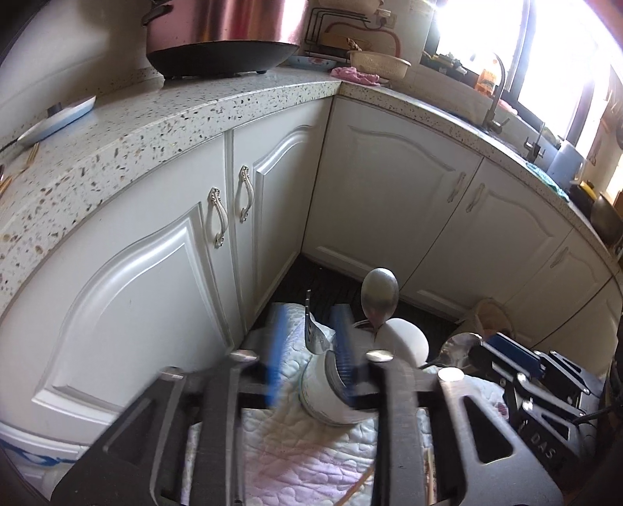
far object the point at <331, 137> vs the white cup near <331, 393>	the point at <331, 137>
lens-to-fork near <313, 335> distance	12.8 centimeters
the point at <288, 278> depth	96.1 centimeters
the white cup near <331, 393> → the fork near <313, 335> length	8.7 centimeters
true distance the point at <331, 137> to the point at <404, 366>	69.8 centimeters
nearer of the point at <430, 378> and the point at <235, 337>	the point at <430, 378>
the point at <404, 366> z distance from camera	7.3 centimeters
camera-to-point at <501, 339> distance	13.9 centimeters
